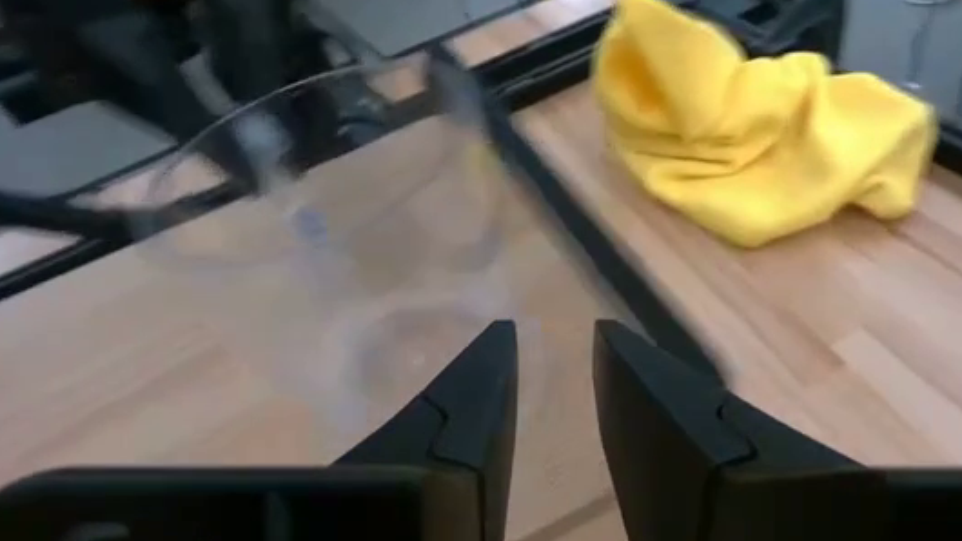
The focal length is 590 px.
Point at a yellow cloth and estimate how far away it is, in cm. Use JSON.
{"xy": [757, 126], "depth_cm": 41.3}
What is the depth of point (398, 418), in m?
0.068
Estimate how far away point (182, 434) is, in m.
0.179
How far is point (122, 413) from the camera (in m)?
0.190
